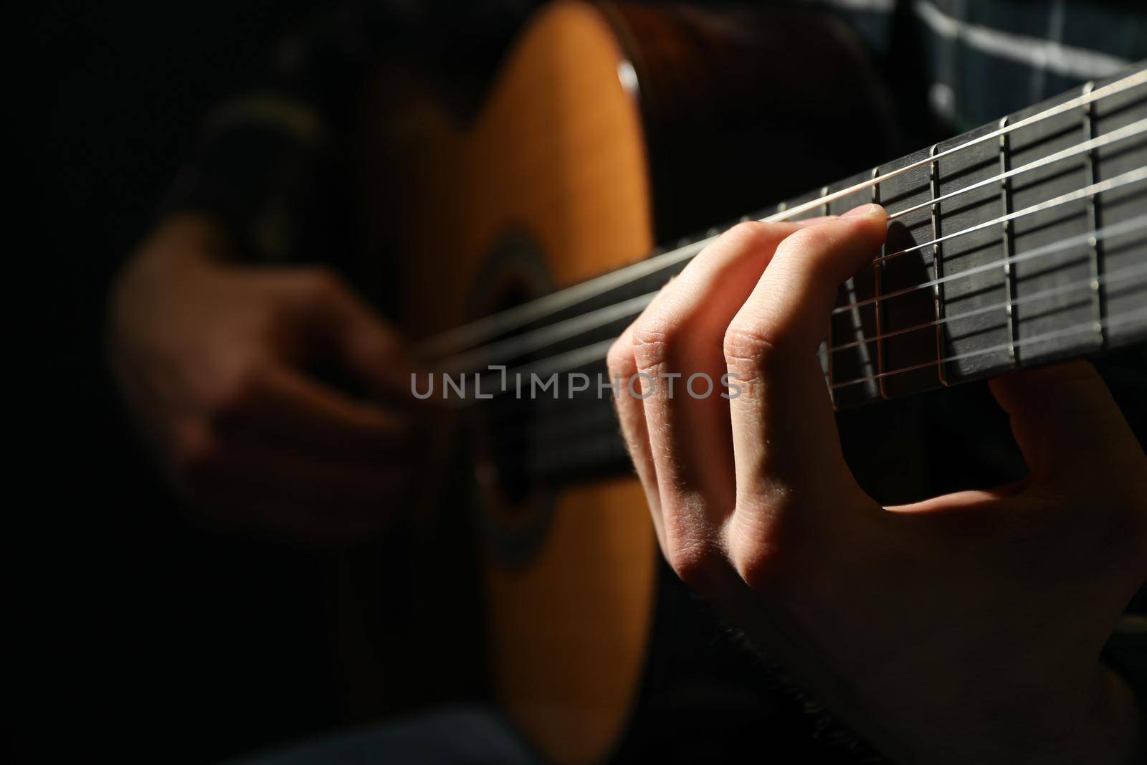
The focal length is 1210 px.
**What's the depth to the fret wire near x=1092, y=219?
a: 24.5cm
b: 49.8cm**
a

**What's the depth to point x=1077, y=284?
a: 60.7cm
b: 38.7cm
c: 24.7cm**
c

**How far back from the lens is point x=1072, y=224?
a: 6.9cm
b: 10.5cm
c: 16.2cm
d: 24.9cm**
d

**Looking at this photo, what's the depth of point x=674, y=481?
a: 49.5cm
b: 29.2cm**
b

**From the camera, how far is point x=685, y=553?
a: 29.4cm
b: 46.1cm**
a

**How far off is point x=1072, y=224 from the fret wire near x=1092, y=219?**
0.4cm.

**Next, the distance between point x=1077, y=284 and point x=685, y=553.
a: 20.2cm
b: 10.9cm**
b

